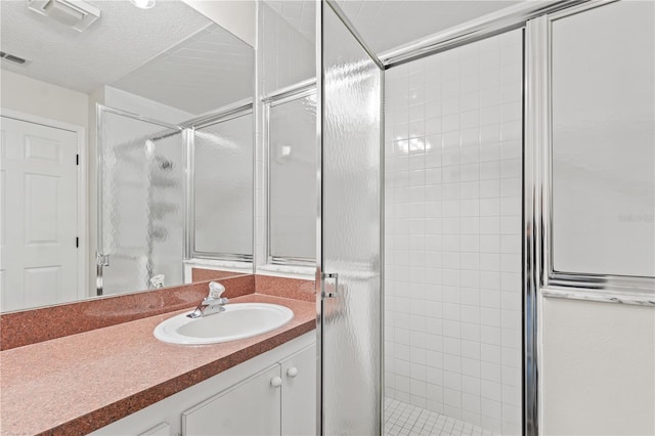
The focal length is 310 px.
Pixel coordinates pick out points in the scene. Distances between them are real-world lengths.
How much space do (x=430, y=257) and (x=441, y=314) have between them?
38 cm

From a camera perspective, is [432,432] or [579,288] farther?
[432,432]

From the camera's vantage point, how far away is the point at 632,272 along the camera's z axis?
1112 mm

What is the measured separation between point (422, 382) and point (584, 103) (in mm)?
1815

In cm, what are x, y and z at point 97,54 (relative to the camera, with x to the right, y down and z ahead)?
(-86, -61, 116)

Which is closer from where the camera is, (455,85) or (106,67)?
(106,67)

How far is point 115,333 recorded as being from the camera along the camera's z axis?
3.54 feet

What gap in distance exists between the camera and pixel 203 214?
160 centimetres

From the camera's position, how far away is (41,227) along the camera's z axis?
0.99 m

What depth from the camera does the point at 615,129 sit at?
1.15 metres

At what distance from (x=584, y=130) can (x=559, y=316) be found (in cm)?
74

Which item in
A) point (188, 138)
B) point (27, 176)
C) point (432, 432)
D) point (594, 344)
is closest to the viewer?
point (27, 176)

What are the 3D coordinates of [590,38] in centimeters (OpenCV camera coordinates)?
(100, -69, 118)

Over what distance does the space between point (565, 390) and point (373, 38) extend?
2.10m

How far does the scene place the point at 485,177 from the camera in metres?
1.90

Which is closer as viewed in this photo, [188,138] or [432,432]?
[188,138]

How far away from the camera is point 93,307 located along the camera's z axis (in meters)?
1.11

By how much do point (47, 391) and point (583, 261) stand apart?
67.3 inches

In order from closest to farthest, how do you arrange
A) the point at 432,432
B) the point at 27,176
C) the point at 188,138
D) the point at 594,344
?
the point at 27,176, the point at 594,344, the point at 188,138, the point at 432,432

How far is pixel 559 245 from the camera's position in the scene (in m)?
1.23

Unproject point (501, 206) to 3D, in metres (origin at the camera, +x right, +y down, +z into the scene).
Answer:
(1.04, -0.07, 1.84)

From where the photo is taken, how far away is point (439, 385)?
2008mm

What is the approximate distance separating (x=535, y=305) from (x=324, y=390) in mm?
893
